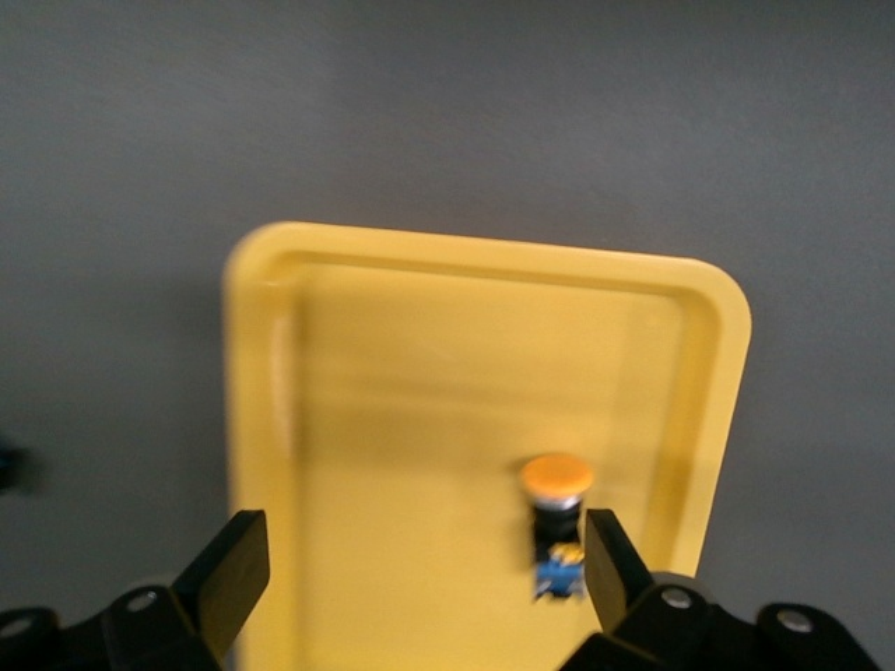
The yellow button at <551, 475> and the yellow tray at <406, 364> sit about 103 millimetres from each other.
The breadth of the yellow button at <551, 475> is about 38 millimetres.
Along the camera's viewing axis, the yellow tray at <406, 364> is 314 millimetres out.
